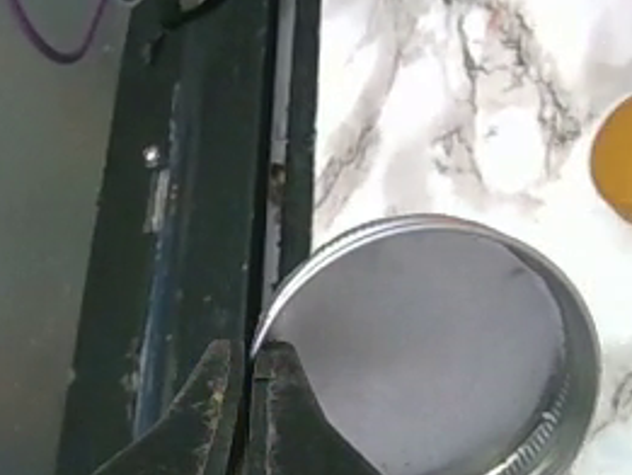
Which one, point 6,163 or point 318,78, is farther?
point 6,163

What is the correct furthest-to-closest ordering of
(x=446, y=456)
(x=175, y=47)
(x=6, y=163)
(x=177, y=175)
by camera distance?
(x=6, y=163) → (x=175, y=47) → (x=177, y=175) → (x=446, y=456)

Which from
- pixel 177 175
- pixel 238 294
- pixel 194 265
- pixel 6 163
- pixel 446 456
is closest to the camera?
pixel 446 456

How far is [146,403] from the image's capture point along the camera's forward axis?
41.2 cm

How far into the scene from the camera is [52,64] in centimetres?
65.3

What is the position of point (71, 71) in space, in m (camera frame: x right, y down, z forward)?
(-0.161, -0.109, 0.622)

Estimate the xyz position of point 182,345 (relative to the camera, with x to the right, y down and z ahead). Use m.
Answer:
(-0.058, 0.047, 0.411)

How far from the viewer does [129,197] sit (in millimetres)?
491

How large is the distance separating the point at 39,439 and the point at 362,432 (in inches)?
13.77

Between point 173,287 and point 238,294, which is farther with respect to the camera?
point 173,287

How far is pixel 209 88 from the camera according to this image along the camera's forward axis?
1.586 feet

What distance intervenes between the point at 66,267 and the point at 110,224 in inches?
1.60

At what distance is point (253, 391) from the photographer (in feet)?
0.40

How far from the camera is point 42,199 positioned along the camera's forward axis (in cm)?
57.3

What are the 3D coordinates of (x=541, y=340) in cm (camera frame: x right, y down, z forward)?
(3.6, 1.6, 15.2)

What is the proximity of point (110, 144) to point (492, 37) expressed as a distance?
10.17 inches

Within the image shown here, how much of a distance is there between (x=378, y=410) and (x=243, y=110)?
12.52 inches

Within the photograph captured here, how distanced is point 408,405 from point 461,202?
0.607 feet

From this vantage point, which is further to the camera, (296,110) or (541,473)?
(296,110)

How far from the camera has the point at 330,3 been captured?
0.44 metres

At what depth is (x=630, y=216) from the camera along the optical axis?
269 mm

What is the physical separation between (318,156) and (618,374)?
174 mm

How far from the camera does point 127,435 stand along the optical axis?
1.339 feet
